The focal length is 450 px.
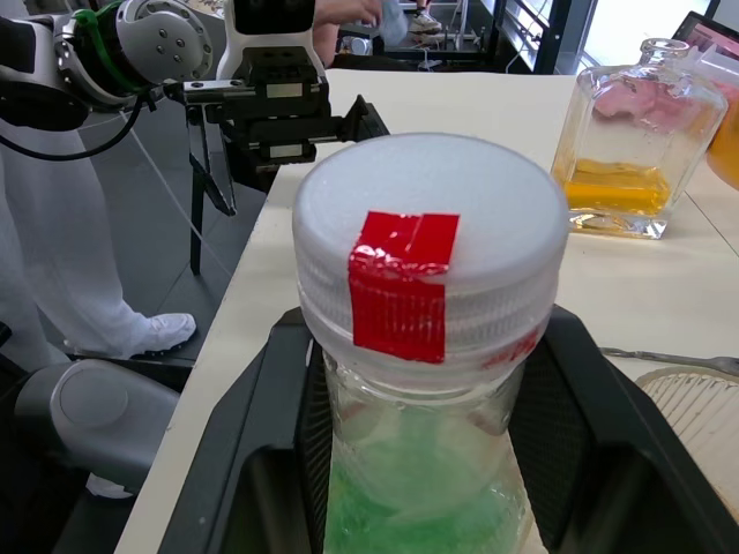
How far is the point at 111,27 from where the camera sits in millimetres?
293

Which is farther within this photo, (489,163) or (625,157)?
(625,157)

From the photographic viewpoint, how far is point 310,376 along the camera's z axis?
6.6 cm

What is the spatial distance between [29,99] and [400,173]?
344mm

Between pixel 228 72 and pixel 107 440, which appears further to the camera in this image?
pixel 107 440

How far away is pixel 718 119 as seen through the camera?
1.009ft

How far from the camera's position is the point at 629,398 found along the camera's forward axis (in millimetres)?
61

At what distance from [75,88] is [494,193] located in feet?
1.156

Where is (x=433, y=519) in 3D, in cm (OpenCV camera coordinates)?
(1.2, 4.7, 8.5)

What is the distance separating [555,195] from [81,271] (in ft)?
3.469

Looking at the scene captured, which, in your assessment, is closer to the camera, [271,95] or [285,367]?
[285,367]

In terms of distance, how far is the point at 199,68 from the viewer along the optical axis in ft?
1.020

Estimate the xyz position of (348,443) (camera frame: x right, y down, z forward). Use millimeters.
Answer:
(-4, 31, 81)

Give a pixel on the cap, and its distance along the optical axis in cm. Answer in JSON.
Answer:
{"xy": [430, 242], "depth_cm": 5.6}

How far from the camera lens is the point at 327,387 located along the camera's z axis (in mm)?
76

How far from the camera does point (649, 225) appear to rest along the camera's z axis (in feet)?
1.199

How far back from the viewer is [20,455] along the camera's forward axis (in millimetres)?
363

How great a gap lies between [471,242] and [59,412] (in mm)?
430
